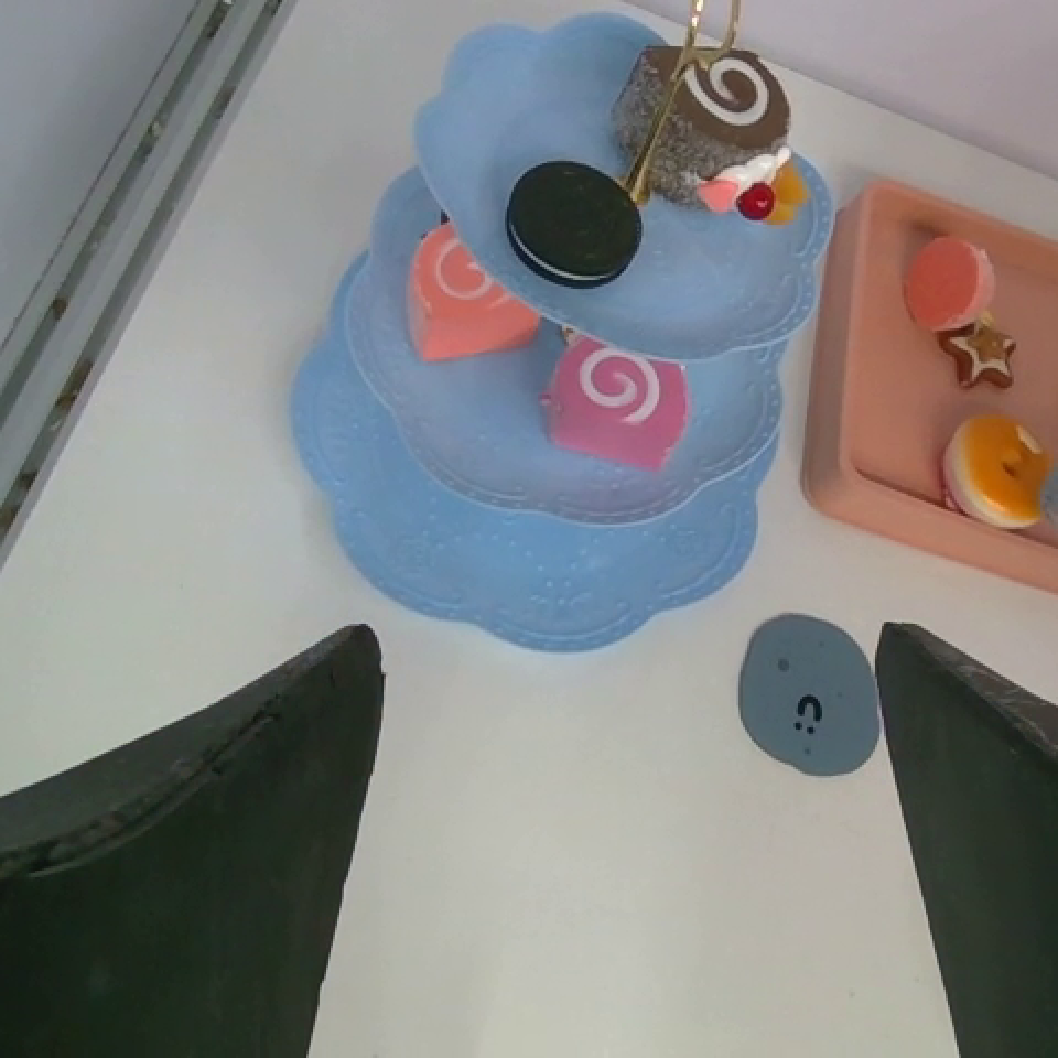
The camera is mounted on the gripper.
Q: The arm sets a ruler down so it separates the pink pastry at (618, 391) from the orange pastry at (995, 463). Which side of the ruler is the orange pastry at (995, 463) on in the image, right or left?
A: Right.
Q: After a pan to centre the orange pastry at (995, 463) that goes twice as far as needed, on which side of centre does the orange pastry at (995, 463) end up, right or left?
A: Left.
